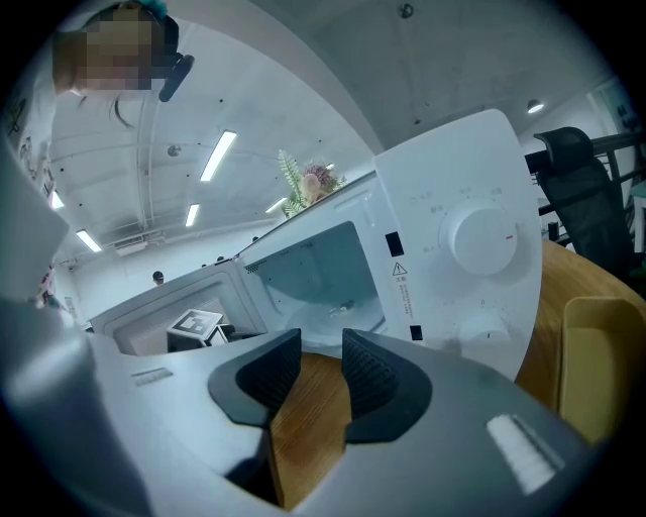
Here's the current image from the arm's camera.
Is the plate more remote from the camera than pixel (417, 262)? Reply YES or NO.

YES

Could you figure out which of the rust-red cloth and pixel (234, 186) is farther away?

Not in this picture

